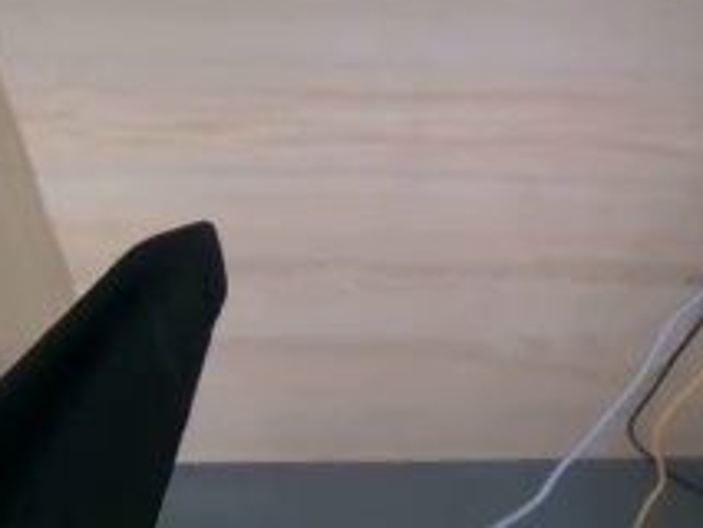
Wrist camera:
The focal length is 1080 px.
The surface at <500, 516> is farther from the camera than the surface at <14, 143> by 21.8 cm.
